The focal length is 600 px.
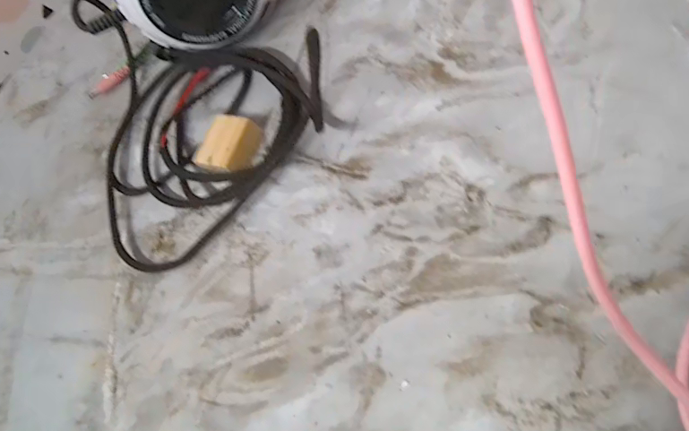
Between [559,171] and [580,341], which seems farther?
[559,171]

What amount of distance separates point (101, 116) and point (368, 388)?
0.317 m

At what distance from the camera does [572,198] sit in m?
0.225

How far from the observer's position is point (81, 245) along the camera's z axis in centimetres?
41.0

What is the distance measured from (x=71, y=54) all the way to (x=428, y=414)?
1.492 ft

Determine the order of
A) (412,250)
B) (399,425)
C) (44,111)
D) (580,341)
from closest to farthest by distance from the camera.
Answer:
(580,341)
(399,425)
(412,250)
(44,111)

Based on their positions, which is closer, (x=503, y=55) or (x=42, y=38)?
(x=503, y=55)

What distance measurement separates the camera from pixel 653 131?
223 millimetres

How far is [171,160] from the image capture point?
1.197ft

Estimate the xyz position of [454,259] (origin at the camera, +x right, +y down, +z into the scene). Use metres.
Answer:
(0.048, 0.017, 0.251)

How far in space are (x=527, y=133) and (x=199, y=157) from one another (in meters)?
0.189

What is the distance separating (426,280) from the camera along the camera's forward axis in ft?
0.833

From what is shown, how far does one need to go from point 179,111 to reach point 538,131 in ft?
0.773

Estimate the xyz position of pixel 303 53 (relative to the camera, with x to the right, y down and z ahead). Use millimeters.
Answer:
(-23, -92, 368)

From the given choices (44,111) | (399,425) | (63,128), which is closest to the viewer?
(399,425)

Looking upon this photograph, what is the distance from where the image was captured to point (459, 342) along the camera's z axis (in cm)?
23.4

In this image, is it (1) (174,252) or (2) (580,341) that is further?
(1) (174,252)

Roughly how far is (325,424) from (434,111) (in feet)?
0.469

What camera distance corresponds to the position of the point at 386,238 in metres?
0.275

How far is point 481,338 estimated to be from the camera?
0.230 metres

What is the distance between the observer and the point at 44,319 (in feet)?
1.302

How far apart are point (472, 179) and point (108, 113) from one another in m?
0.307

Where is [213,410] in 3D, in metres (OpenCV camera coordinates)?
(-0.058, 0.084, 0.291)
